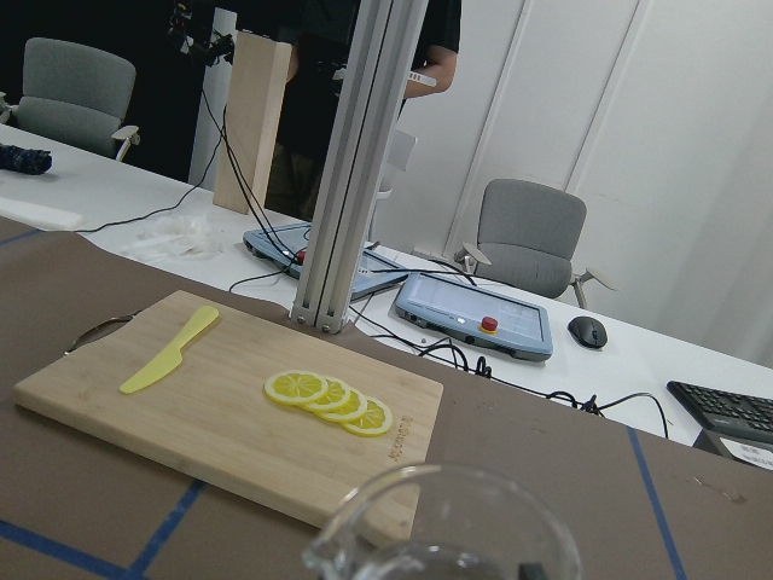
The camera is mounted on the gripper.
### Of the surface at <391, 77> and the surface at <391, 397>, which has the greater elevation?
surface at <391, 77>

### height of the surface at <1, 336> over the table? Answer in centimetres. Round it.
0

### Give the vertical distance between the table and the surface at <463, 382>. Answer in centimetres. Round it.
0

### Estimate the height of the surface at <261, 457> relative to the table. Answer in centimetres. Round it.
2

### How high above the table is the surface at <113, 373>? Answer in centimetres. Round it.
2

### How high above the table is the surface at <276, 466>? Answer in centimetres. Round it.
2

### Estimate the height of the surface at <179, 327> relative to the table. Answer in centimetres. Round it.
2

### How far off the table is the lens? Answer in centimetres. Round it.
34

